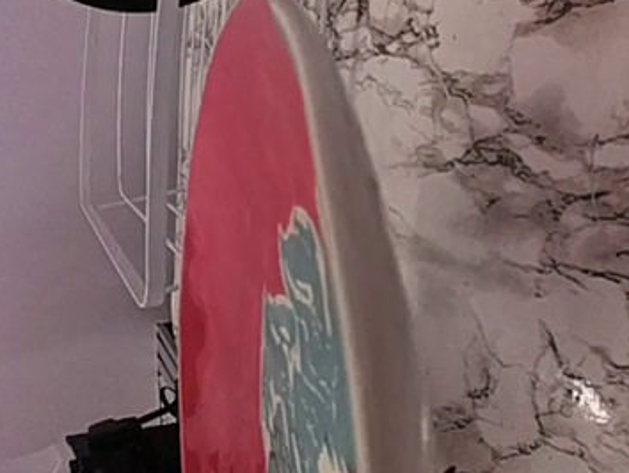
Input: Need depth of the spot at pixel (567, 399) from the camera. [cm] A rough figure will do.
Output: 21
Input: At what distance from the camera does the spot at pixel (466, 324) appear (cm)? A rough figure will do.
Output: 26
Input: What distance is the spot at pixel (439, 189) from the camera at (cm)? A rough figure will do.
Output: 27
Input: Distance, the spot at pixel (439, 189) to the spot at pixel (564, 166) (cm)? A rough figure will do.
Output: 7
Input: Quick check: how far is the spot at pixel (0, 189) from the spot at pixel (516, 459) (cm)? A rough figure will do.
Output: 62
